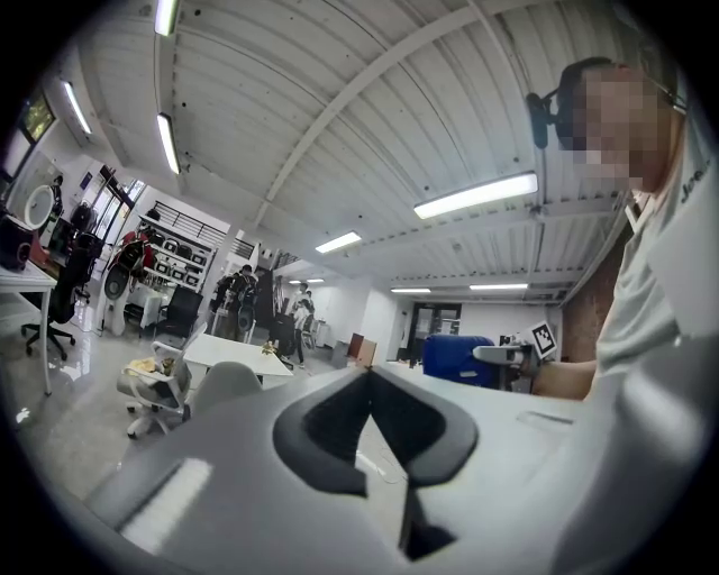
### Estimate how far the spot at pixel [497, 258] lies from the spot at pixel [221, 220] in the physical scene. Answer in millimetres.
About 5751 mm.

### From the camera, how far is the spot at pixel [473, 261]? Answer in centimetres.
About 302.9 cm.

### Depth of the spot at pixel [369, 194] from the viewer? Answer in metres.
About 2.130 m.

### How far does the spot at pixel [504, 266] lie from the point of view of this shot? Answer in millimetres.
About 2833 mm.

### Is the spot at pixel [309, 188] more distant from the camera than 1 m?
Yes.

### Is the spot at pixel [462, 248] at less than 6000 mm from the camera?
Yes.

